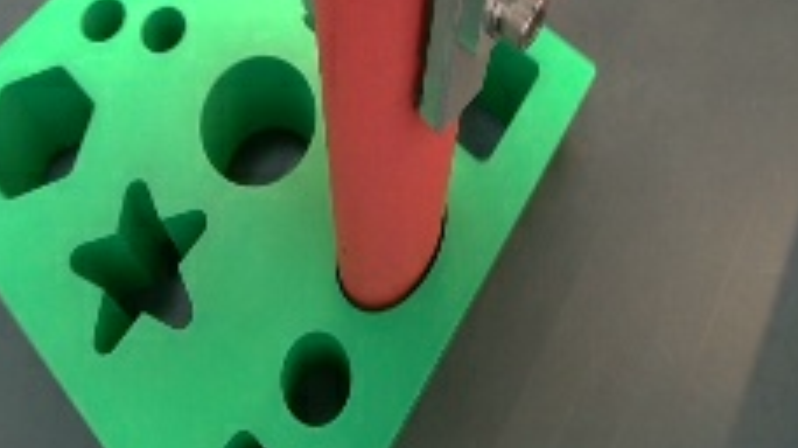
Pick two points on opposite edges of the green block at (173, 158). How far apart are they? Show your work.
Physical size ≈ 22.9 cm
Edge pixels: (13, 39), (438, 354)
Apparent size = √((438 − 13)² + (354 − 39)²) = 529 px
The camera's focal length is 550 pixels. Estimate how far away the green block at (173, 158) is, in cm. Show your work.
Depth = focal length × physical size / apparent size = 550 × 22.9 / 529 = 23.8 cm
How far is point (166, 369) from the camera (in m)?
0.208
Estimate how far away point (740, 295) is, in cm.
27.1
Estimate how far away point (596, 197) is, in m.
0.291
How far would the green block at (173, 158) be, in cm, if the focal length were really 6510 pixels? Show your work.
Depth = focal length × physical size / apparent size = 6510 × 22.9 / 529 = 281.8 cm
